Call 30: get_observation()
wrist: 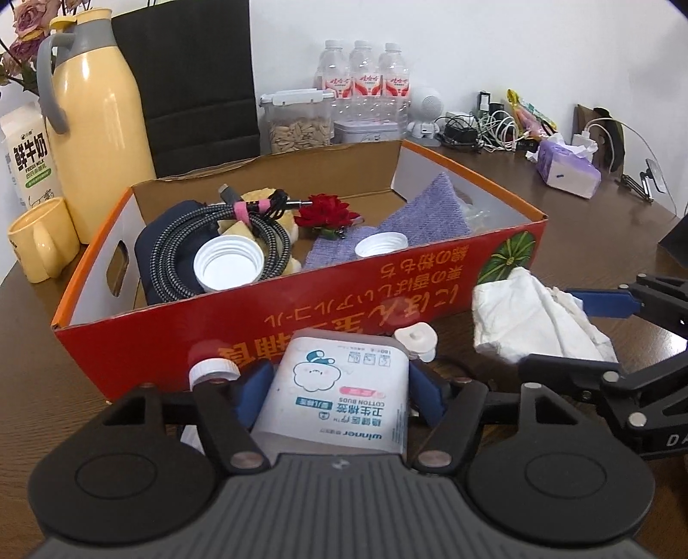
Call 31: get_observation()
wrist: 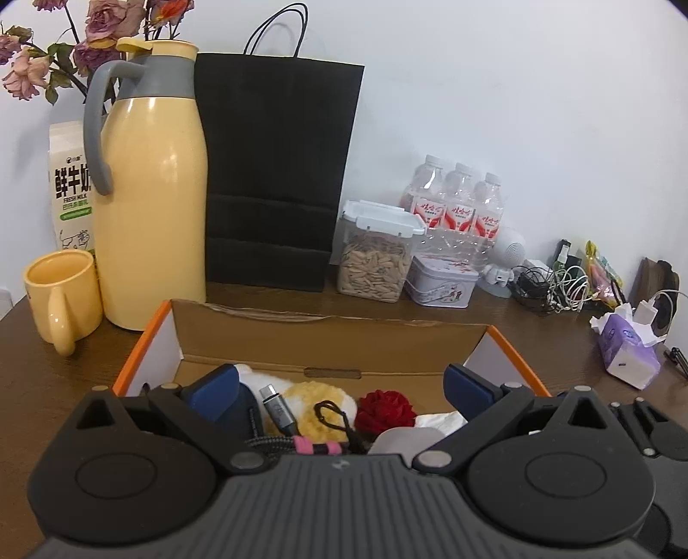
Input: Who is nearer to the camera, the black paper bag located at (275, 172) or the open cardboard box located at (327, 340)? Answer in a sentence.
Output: It looks like the open cardboard box is nearer.
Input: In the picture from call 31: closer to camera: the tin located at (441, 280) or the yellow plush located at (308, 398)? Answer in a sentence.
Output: The yellow plush is nearer.
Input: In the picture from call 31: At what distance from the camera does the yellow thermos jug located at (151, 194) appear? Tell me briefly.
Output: Roughly 0.258m from the viewpoint.
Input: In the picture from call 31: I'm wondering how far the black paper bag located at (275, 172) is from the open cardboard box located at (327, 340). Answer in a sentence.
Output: It's about 0.237m.
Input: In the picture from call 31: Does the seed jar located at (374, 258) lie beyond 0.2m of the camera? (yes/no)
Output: Yes.
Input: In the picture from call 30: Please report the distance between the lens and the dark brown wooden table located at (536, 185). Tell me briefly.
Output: 0.473m from the camera.
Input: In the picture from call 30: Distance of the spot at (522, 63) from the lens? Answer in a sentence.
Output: Its depth is about 0.626m.
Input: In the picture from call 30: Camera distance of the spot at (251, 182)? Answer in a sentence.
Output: The camera is 0.331m from the spot at (251, 182).
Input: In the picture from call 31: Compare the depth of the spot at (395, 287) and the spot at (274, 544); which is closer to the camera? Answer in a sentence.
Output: The spot at (274, 544) is nearer the lens.
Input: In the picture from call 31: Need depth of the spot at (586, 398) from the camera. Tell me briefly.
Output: Around 0.074m.
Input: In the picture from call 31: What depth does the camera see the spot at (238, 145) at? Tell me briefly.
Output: 0.381m, roughly.
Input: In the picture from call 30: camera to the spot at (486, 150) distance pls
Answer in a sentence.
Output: The spot at (486, 150) sits about 0.641m away.
